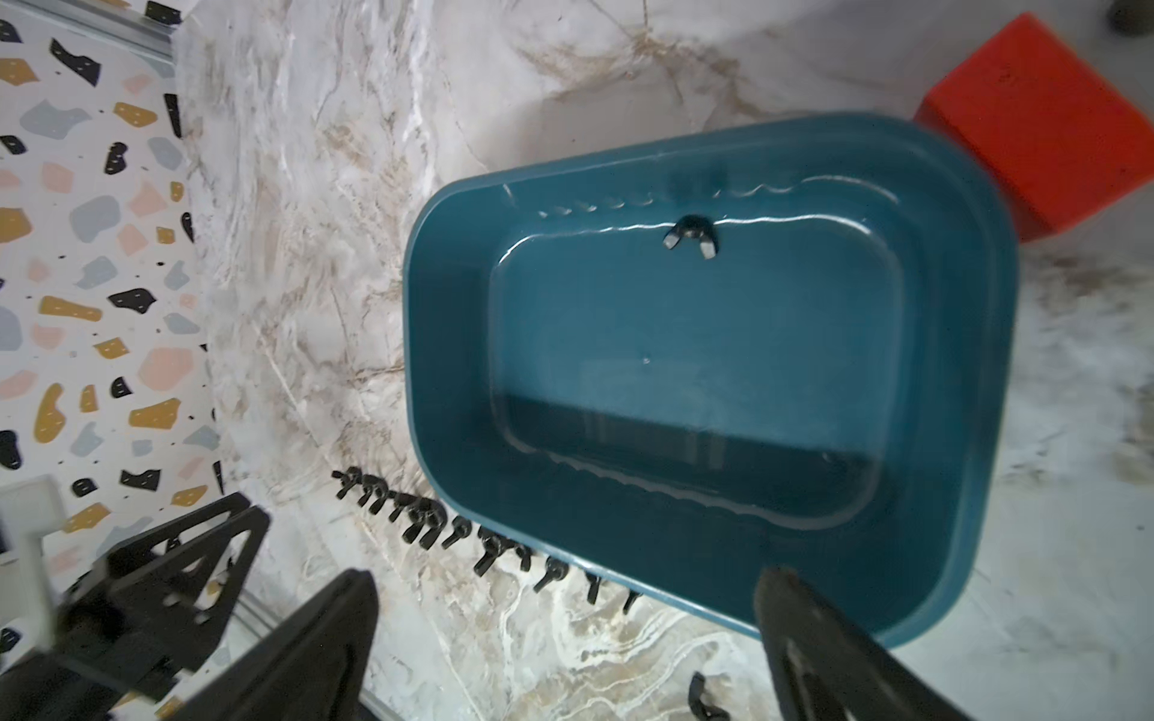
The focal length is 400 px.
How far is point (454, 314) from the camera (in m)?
0.251
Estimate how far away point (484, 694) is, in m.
0.329
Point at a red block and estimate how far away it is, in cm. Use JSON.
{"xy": [1037, 124], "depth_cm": 12.1}
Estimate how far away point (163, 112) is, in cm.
56.1
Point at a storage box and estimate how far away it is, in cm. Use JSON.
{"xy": [687, 375], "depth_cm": 21.1}
